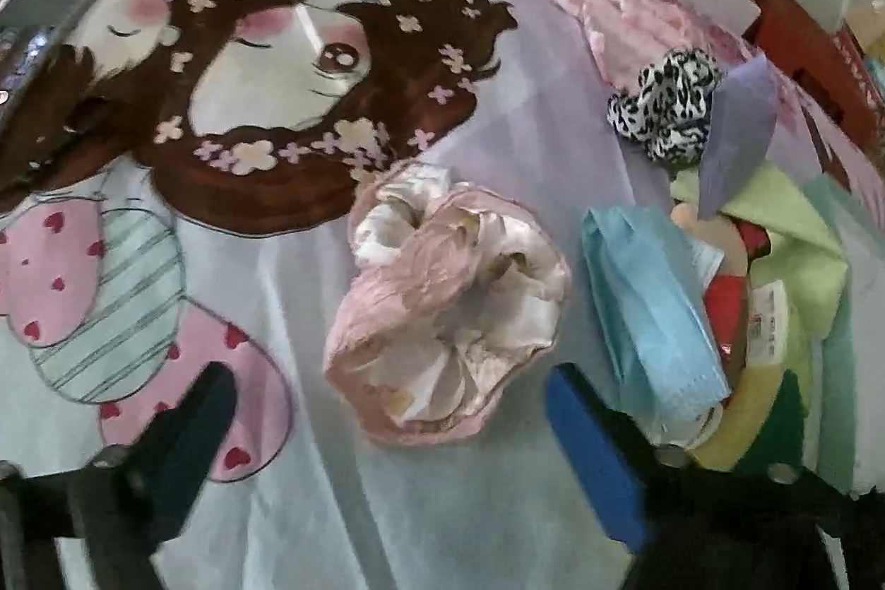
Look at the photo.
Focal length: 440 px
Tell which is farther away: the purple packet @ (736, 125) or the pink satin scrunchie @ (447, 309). purple packet
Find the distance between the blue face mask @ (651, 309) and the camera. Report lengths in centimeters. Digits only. 12.2
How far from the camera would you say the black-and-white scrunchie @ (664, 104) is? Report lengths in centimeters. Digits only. 16.2
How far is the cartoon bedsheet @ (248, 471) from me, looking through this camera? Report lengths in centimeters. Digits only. 11.8
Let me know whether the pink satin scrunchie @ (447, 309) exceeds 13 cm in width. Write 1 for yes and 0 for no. 0
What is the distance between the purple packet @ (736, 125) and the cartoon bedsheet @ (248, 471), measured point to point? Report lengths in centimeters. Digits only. 22.9
